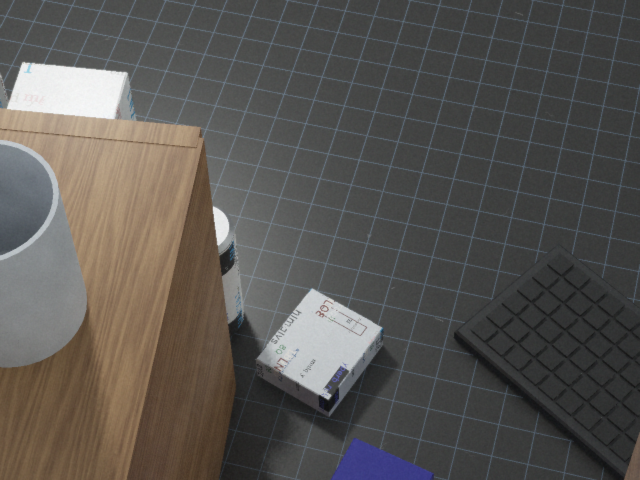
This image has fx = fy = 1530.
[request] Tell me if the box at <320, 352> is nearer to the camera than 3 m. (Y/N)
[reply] Y
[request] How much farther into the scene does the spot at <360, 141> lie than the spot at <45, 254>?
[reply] It's 0.58 m farther away.
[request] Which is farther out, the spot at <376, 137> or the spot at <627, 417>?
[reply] The spot at <376, 137>, it's more distant.
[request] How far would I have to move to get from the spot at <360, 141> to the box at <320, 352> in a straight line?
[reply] That's roughly 0.25 m.
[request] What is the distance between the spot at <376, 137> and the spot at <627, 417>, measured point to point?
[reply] That's roughly 0.36 m.
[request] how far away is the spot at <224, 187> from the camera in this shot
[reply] 1.39 m, roughly.
